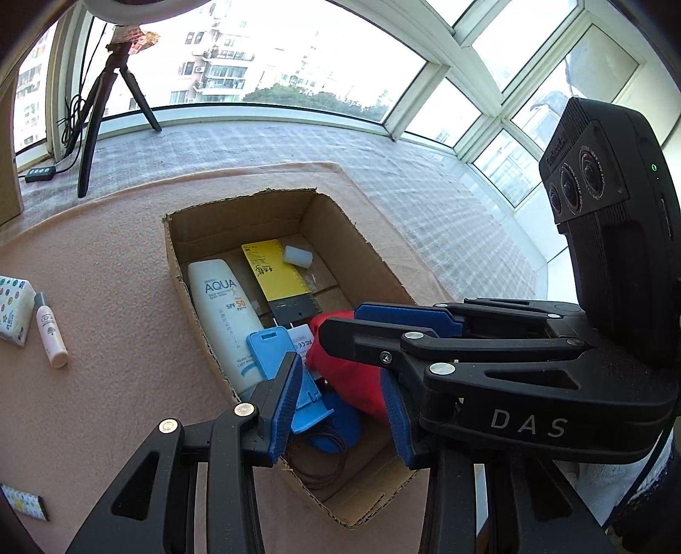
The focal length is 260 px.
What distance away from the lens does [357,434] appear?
0.20 m

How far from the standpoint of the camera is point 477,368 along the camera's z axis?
0.203 ft

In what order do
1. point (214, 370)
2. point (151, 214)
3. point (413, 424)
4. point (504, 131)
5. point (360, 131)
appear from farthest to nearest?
point (504, 131), point (360, 131), point (151, 214), point (214, 370), point (413, 424)

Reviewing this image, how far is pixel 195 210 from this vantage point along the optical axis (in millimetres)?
190

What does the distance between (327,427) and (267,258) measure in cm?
17.3

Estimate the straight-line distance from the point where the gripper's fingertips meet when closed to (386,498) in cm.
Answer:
11.1

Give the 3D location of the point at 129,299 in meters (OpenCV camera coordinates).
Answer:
(-0.193, 0.009, 0.181)

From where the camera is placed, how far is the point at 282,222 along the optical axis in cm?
28.4

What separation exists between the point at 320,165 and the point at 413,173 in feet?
1.13

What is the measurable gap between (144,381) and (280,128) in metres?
0.53

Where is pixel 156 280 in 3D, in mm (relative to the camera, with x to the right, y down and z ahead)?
(-176, -8, 204)

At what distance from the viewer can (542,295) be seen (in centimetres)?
72.4

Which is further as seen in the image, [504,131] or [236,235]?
[504,131]

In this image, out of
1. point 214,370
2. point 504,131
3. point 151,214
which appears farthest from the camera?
point 504,131

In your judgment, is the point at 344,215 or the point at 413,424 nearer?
the point at 413,424

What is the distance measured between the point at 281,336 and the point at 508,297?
56.1 cm

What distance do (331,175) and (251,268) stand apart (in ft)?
0.94

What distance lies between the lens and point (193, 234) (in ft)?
0.68

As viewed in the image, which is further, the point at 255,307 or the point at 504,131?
the point at 504,131

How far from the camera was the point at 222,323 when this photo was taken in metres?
0.19

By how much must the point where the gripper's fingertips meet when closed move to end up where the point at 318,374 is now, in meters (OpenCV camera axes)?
(-0.018, 0.032, 0.068)

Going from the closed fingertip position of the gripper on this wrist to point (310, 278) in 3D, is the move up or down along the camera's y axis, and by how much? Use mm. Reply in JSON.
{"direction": "up", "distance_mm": 47}

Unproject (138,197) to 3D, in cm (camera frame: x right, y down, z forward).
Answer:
(-24.8, -11.2, 23.5)

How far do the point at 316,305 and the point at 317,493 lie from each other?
179 mm

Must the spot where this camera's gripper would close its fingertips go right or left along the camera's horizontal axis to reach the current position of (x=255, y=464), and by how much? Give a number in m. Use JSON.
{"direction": "left", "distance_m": 0.025}

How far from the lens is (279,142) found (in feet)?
1.47

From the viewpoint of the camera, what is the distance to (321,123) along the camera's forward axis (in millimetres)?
578
